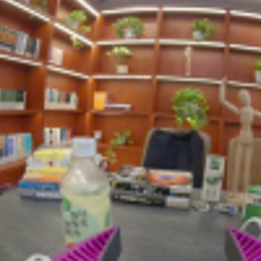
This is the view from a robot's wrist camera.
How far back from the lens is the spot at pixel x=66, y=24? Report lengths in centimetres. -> I'd estimate 237.1 centimetres.
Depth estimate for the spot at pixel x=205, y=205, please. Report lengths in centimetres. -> Approximately 56.3 centimetres.
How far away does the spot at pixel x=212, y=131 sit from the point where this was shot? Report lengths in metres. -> 2.484 metres from the camera.
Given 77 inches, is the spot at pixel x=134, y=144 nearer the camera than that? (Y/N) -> N
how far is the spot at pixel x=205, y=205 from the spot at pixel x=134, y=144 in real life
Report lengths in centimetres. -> About 232.6 centimetres, straight-line.
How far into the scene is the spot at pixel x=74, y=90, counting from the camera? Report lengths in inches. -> The spot at pixel x=74, y=90 sits about 115.3 inches away.
